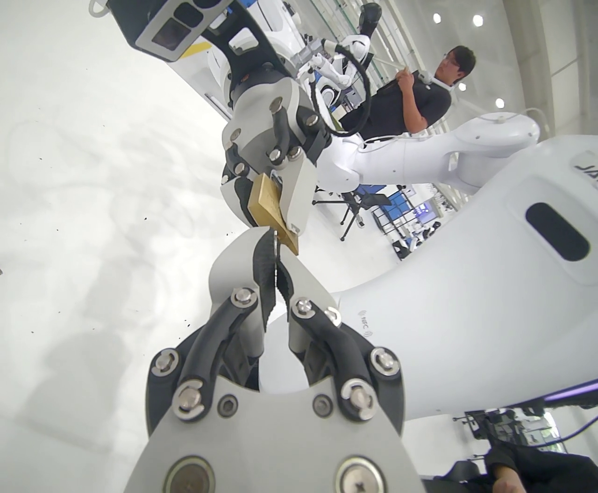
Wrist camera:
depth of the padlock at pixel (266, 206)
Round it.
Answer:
Close to 12 cm.
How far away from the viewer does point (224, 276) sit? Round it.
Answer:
It's about 9 cm away.
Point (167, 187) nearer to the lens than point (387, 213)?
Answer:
yes
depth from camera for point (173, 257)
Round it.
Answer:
It's roughly 28 cm from the lens.
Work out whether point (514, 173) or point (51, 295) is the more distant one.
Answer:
Point (514, 173).
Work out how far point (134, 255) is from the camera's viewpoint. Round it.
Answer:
24 cm, roughly.
